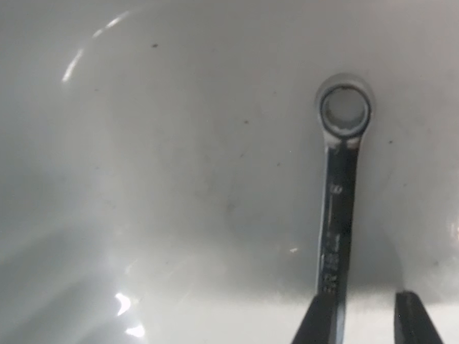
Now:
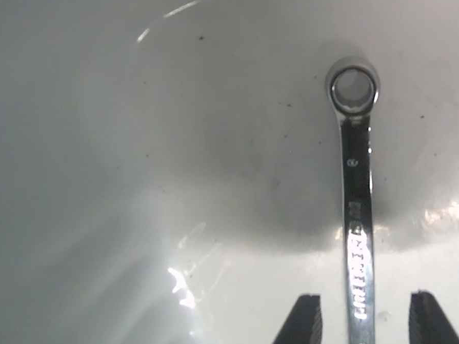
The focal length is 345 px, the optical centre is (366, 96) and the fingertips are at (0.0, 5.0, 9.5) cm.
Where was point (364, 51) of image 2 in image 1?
[349, 67]
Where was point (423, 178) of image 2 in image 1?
[393, 210]
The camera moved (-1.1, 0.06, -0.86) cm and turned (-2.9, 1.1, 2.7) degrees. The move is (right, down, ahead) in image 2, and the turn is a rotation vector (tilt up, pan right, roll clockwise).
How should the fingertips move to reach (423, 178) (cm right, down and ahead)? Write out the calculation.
Same point in image 1: (393, 210)
Lens distortion: small
Without the rotation = (393, 210) rotated by (2.9, -1.1, -2.7) degrees = (391, 190)
Disparity in x = 391 − 423 = -32 px
Pixels from centre = 391 − 366 = 25 px
Depth = (focal length × move right − pixels from centre × move ahead) / disparity = (345 × (-1.1) − 25 × (-0.86)) / (-32) = (-379.5 − (-21.5)) / (-32) = -358 / (-32) = 11.2 cm
Right of the camera ≈ 1.9 cm
Down from the camera ≈ 2.5 cm
From the fingertips = (right, down, depth) − fingertips = (1.9, 2.5, 11.2) − (0.0, 5.0, 9.5) = (1.9, -2.5, 1.7) cm
Between the fingers? no
